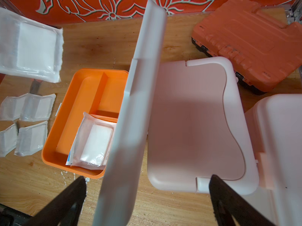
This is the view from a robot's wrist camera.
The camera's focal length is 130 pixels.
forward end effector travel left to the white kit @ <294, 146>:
68 millimeters
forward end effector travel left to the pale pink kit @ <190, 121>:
114 millimeters
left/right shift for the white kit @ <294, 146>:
right by 191 millimeters
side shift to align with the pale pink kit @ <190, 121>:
right by 66 millimeters
